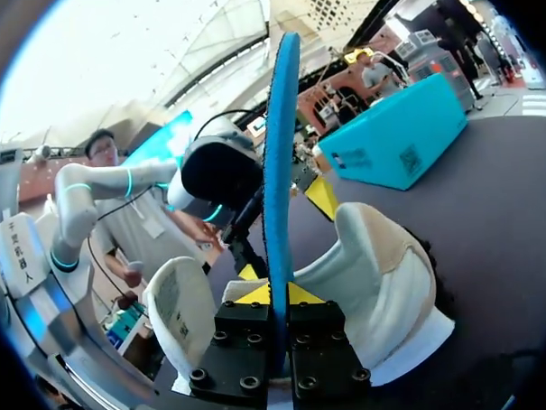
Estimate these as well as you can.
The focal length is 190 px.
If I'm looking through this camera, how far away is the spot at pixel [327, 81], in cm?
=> 586.7 centimetres
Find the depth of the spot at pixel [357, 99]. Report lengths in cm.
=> 564.6 centimetres
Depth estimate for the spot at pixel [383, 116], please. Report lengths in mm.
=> 244 millimetres
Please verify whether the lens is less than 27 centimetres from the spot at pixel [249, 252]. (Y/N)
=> Y
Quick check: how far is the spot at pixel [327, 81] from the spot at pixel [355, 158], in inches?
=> 289.0 inches
